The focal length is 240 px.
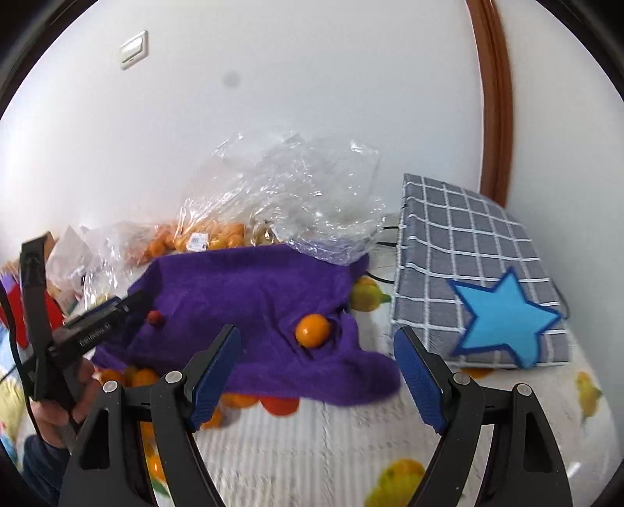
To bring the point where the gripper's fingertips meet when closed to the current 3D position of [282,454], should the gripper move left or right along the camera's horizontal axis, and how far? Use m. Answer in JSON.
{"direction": "left", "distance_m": 0.030}

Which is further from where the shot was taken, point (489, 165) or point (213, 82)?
point (489, 165)

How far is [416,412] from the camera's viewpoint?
17.1cm

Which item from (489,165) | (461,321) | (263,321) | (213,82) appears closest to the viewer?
(461,321)

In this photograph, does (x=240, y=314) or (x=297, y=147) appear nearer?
(x=240, y=314)

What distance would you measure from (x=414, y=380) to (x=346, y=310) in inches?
6.64

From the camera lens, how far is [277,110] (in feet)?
1.305

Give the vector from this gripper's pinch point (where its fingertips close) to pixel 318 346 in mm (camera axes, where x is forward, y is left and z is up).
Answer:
(104, 0, -45)

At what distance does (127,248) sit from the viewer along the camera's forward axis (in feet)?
1.251

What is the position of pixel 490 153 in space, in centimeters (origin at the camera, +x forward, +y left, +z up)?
(39.4, -39.5, 25.6)

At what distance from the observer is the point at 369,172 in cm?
28.6

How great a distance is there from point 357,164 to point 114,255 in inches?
19.05

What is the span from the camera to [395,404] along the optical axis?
0.182 meters

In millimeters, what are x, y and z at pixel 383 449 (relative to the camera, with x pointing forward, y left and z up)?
(148, -55, -150)

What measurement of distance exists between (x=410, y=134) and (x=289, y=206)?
30.1 cm

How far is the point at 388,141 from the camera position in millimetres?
433

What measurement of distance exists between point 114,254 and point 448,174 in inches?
29.50

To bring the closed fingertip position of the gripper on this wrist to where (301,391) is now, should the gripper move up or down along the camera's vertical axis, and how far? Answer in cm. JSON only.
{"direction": "down", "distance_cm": 7.6}

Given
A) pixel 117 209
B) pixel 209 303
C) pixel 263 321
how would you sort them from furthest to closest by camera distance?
pixel 117 209 → pixel 209 303 → pixel 263 321

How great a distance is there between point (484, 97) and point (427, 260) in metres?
0.444

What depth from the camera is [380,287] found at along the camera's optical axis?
317 millimetres

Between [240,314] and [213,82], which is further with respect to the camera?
[213,82]

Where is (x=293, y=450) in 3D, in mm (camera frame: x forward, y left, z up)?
(157, 19, -155)

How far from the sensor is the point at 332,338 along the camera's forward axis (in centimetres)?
24.1

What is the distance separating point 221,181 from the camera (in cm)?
42.9

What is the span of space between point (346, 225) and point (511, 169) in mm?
428

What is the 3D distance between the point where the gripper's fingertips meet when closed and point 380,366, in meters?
0.097
